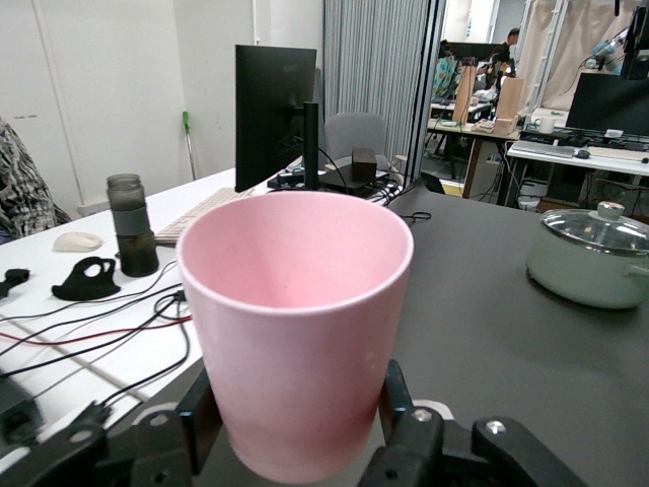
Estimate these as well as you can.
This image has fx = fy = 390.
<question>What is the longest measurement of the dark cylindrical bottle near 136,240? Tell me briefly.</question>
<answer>About 22.0 centimetres, I think.</answer>
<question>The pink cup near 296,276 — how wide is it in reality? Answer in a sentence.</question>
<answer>My estimate is 5.6 centimetres.</answer>
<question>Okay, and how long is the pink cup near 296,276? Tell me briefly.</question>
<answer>Somewhere around 9.8 centimetres.</answer>
